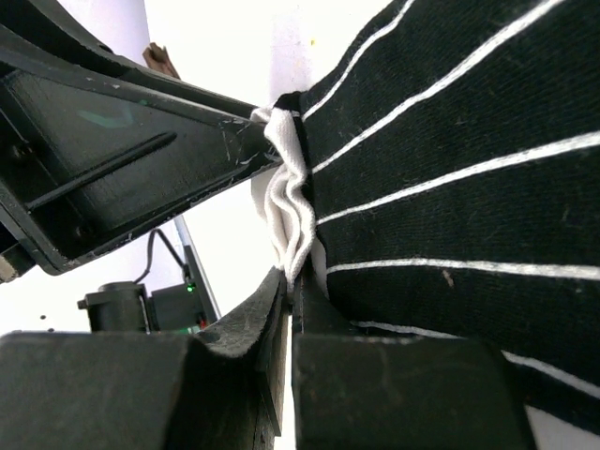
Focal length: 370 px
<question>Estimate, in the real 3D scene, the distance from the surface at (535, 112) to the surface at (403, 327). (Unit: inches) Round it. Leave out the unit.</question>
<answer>2</answer>
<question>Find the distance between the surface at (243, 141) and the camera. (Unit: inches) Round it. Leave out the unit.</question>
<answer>5</answer>
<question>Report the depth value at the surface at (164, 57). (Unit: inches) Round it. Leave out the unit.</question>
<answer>16</answer>
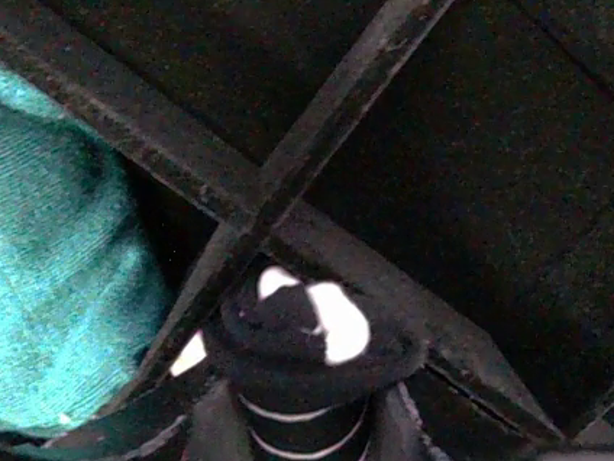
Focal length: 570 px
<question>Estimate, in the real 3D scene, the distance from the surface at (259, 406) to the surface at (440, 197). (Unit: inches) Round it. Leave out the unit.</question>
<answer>3</answer>
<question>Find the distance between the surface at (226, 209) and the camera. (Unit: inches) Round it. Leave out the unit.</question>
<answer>4</answer>
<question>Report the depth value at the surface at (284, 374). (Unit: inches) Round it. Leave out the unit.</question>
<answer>4</answer>
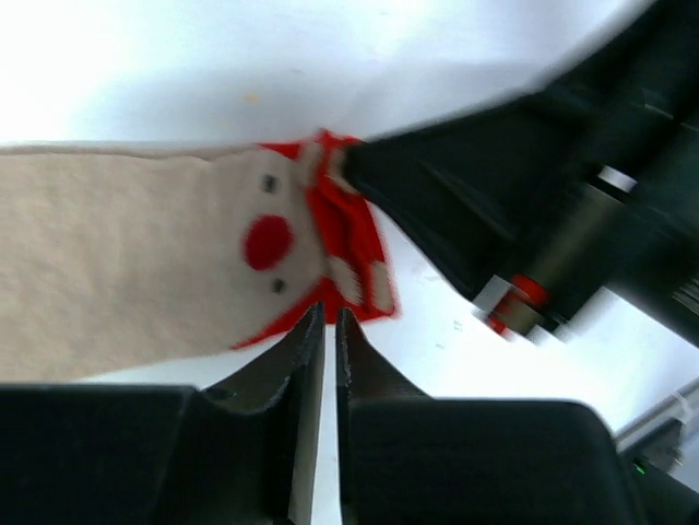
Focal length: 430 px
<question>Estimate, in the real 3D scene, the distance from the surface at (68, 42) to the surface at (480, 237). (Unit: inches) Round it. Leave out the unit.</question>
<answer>6</answer>
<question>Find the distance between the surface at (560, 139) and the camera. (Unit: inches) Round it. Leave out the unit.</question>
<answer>5</answer>
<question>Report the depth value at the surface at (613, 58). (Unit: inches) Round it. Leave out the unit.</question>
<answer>4</answer>
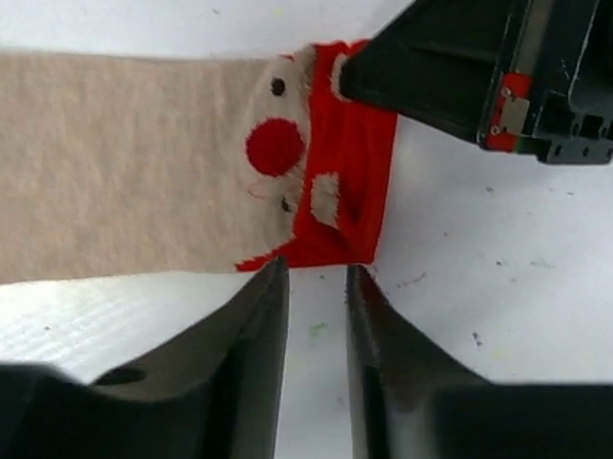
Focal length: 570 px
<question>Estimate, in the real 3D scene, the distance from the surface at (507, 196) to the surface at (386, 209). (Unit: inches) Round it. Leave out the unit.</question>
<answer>2</answer>
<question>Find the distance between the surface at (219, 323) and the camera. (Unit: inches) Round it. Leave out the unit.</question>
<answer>4</answer>
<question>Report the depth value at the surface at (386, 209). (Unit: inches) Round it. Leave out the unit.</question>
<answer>9</answer>
